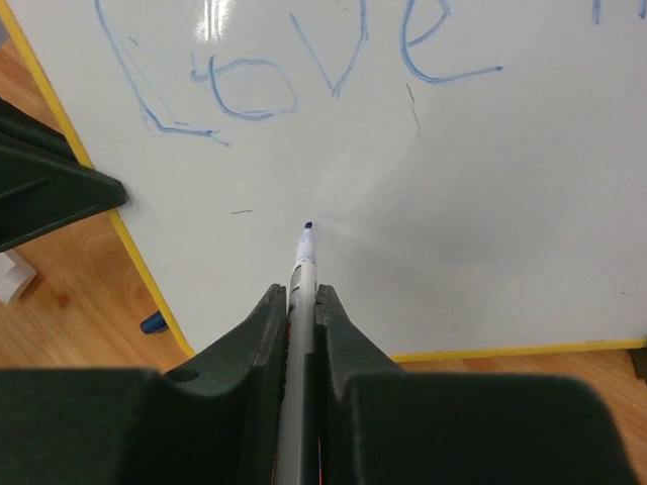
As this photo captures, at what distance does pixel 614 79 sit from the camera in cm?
15.4

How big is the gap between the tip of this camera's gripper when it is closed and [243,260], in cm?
8.4

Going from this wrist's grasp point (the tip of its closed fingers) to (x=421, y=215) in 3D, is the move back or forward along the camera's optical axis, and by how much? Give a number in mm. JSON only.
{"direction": "forward", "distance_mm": 47}

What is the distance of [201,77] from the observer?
0.577 feet

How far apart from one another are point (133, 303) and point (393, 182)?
0.249 meters

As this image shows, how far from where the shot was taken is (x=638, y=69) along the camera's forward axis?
0.497 ft

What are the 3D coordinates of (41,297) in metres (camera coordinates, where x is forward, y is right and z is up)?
(0.370, -0.242, -0.047)

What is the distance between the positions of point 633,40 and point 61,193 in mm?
243

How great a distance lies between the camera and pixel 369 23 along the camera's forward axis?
0.157 meters

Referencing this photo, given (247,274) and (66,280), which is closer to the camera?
(247,274)

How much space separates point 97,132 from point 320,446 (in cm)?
17.5

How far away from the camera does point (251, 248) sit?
220 mm

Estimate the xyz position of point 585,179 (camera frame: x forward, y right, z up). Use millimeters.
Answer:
(175, 106, 26)

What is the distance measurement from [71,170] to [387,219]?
0.148 meters

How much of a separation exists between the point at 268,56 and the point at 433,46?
62mm

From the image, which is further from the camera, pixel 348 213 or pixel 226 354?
pixel 348 213

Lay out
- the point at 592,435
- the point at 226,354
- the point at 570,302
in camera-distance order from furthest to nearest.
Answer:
the point at 570,302
the point at 226,354
the point at 592,435

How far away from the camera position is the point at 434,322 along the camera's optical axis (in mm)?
229

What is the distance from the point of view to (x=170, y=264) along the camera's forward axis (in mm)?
233

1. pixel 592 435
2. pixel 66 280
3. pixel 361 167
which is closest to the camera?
pixel 592 435

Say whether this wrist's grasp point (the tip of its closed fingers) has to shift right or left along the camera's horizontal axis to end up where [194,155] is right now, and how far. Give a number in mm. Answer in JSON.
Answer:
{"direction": "left", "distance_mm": 52}

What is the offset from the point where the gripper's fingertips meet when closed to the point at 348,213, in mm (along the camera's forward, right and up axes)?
(52, 18, 32)

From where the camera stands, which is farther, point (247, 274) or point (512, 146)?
point (247, 274)

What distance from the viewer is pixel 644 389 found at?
0.233 meters

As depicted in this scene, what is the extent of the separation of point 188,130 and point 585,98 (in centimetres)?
15.9

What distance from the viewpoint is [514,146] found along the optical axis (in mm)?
172

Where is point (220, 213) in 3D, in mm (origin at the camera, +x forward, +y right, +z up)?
(211, -50, 14)
